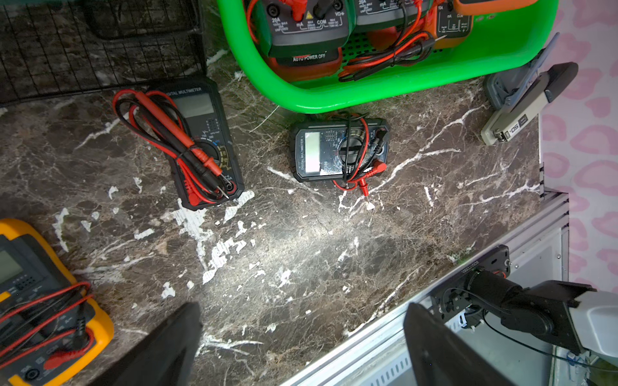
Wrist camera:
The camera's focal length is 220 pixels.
Are my finger tips less than 500 mm off from the black multimeter near (204, 143)?
=> yes
